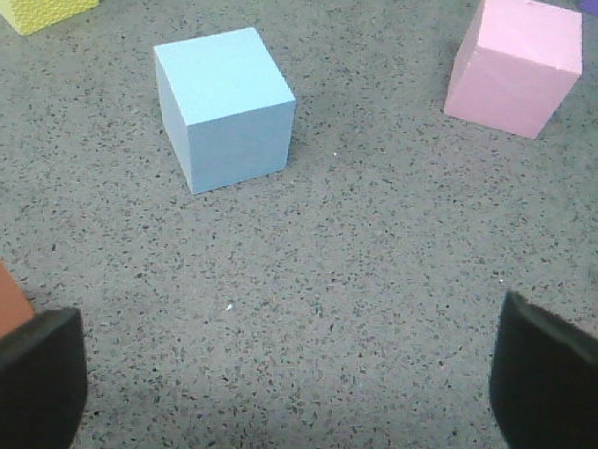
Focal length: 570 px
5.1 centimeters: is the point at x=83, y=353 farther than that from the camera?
yes
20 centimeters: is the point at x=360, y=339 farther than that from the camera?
yes
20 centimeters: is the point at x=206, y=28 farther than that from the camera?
yes
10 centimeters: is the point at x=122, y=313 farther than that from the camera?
yes
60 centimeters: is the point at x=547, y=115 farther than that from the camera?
no
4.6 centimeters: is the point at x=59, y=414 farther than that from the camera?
yes
